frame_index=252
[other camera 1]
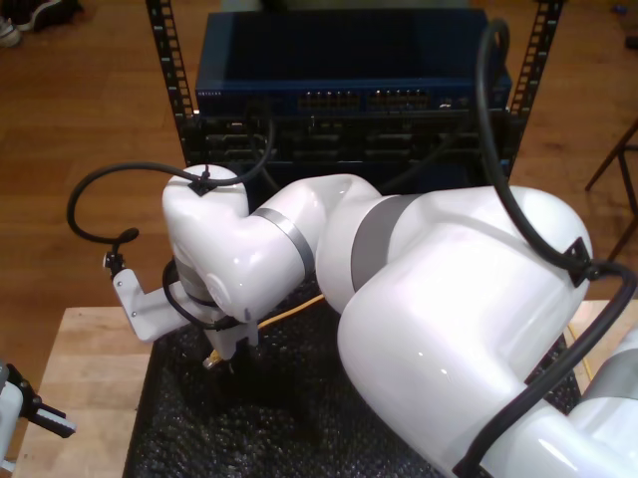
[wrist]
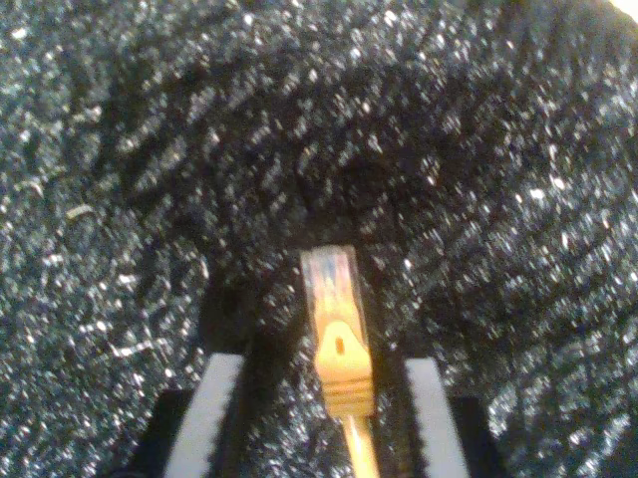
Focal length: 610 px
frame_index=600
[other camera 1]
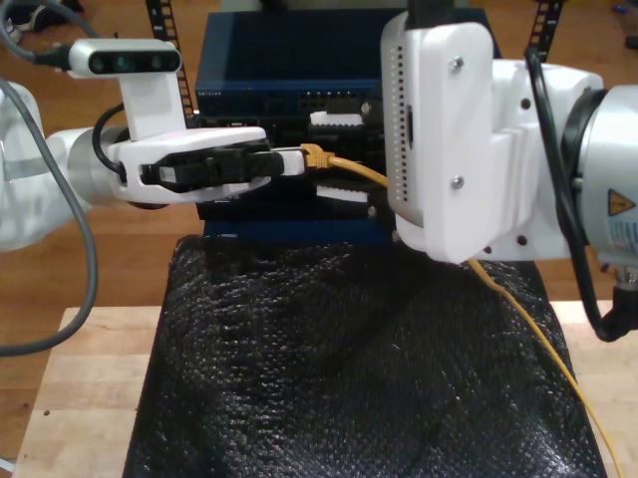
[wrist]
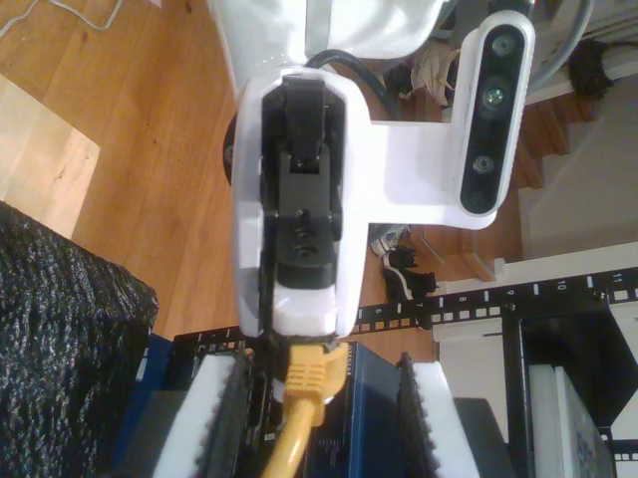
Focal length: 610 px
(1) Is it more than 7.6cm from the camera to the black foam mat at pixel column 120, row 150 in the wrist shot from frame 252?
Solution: Yep
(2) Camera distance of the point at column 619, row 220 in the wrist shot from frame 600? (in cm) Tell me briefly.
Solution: About 463.4cm from the camera.
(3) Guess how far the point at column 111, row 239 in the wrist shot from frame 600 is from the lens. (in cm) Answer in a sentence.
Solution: It's 195.2cm away.
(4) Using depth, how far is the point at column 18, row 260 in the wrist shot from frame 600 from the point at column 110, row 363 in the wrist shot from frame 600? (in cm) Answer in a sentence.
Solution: It comes to 14.3cm.
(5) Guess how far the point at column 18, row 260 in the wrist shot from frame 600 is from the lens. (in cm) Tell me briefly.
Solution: 56.0cm or so.
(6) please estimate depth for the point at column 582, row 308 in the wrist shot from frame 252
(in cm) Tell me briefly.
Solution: Looks like 14.9cm.
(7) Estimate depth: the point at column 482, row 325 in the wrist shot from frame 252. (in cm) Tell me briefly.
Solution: 14.9cm, roughly.
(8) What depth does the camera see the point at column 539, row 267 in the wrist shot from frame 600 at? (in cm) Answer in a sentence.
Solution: Its depth is about 477.7cm.
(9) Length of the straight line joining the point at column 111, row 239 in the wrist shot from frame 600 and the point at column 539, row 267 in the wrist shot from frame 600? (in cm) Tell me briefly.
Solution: Just about 368.5cm.
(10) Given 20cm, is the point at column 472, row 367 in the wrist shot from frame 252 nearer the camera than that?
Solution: Yep
